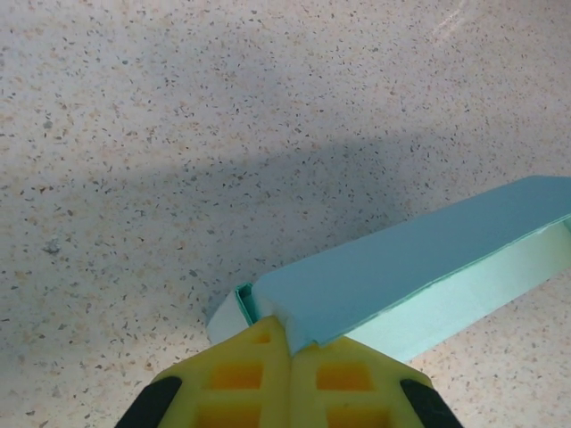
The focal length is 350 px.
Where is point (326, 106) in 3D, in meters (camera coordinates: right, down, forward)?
(0.032, -0.082, 0.266)

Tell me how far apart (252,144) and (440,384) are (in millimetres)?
201

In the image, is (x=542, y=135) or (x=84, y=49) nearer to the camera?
(x=84, y=49)

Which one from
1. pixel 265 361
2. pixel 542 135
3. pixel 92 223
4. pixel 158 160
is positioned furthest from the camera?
pixel 542 135

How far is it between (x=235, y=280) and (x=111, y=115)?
4.92 inches

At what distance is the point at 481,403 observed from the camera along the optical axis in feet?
0.754

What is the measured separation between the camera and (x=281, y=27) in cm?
27.5

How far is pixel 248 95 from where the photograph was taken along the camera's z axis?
246mm

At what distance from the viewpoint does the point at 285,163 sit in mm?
238

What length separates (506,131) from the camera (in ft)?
1.074

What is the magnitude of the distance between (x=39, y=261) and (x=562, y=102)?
492 mm

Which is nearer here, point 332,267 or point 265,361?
point 265,361

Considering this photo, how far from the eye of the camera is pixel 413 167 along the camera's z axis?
0.903ft

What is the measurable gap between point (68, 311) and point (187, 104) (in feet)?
0.460

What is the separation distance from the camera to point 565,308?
281mm

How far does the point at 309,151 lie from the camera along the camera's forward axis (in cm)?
24.8

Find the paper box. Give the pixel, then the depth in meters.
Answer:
(401, 267), 0.102 meters

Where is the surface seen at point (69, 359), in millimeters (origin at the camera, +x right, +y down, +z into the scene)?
(-105, 71, 166)
